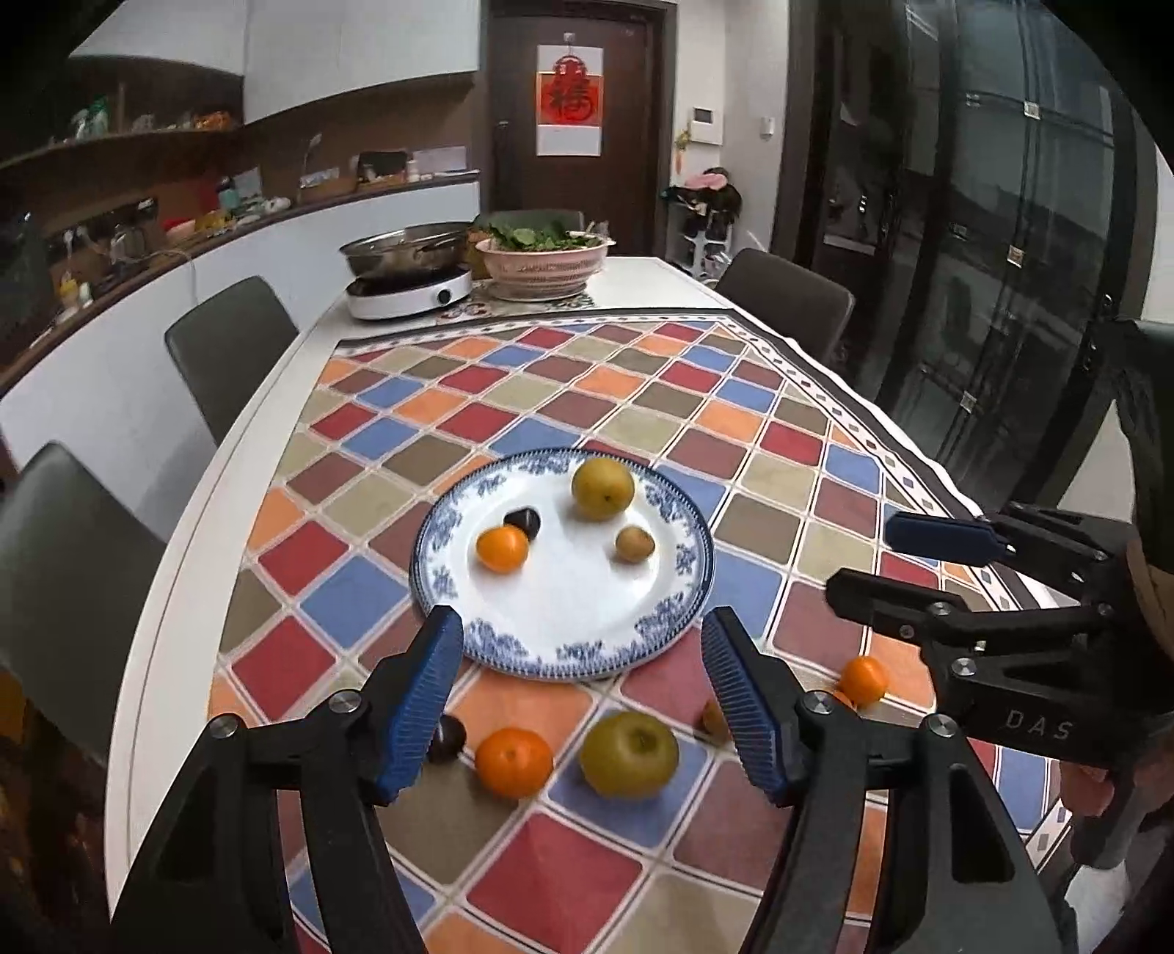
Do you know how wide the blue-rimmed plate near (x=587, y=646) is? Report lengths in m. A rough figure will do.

Approximately 0.22 meters.

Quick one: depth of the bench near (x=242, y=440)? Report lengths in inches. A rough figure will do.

Somewhere near 18 inches.

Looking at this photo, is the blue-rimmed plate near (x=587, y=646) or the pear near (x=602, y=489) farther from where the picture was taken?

That's the pear.

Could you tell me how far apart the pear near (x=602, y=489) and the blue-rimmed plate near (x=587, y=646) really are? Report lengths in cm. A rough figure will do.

Approximately 12 centimeters.

